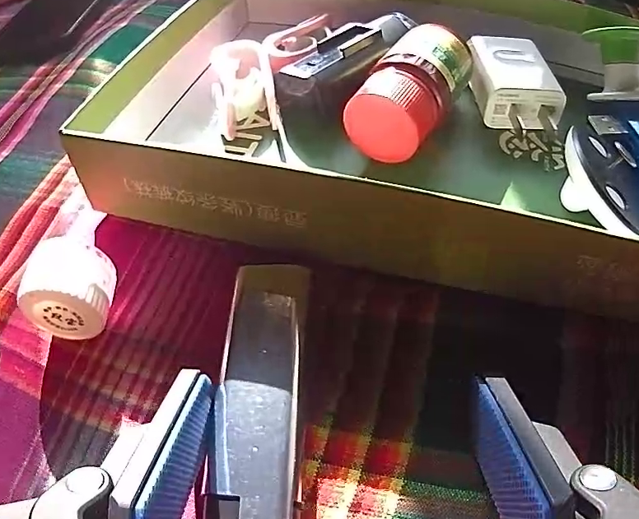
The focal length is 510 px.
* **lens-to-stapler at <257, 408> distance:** 111 mm.
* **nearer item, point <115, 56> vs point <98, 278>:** Point <98, 278>.
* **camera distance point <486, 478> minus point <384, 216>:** -25 mm.
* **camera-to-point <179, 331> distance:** 139 mm.
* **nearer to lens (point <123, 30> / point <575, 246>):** Point <575, 246>.
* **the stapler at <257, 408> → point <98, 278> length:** 57 mm.
